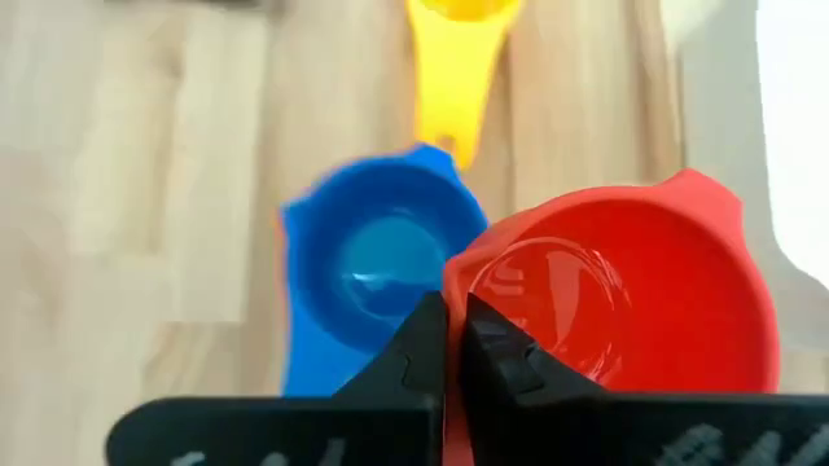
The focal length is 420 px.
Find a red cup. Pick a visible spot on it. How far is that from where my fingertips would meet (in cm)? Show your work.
Where the fingertips would meet: pixel (451, 308), depth ≈ 10.9 cm
Red cup: pixel (617, 271), depth ≈ 11.8 cm
Forward = object depth - fingertip depth = 11.8 - 10.9 = 0.9 cm
Right of the fingertips ≈ 4.8 cm
Down from the fingertips ≈ -0.9 cm
Straight-line distance = sqrt(forward^2 + right^2 + down^2) = sqrt(0.9^2 + 4.8^2 + (-0.9)^2) = 5.0 cm
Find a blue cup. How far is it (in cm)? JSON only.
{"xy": [390, 218], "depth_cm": 18.6}
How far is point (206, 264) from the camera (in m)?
0.21
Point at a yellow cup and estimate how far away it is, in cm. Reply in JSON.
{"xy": [459, 26], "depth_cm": 20.1}
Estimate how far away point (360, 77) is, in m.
0.23
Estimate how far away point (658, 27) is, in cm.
24.3
